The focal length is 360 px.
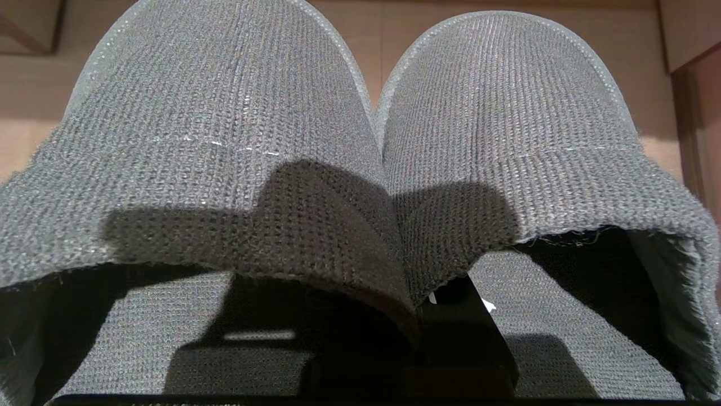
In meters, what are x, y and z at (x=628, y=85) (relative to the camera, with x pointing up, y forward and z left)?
(0.226, 0.686, -0.507)

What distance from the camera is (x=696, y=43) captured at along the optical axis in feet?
2.14

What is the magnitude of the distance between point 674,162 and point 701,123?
0.08m

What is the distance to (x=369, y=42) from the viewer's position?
69.5 cm

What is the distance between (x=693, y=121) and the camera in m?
0.67

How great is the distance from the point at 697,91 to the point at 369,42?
61.1 cm

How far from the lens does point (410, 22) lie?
701mm

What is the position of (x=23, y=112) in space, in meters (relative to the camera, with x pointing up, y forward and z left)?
(0.167, 0.660, 0.619)

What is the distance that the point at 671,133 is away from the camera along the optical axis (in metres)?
0.67

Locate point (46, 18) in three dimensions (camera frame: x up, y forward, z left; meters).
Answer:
(0.332, 0.648, 0.567)

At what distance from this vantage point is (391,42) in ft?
2.28

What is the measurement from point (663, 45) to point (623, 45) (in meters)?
0.08

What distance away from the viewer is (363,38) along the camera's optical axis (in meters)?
0.70

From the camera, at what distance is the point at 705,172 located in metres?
0.64

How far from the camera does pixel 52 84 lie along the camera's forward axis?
2.200ft
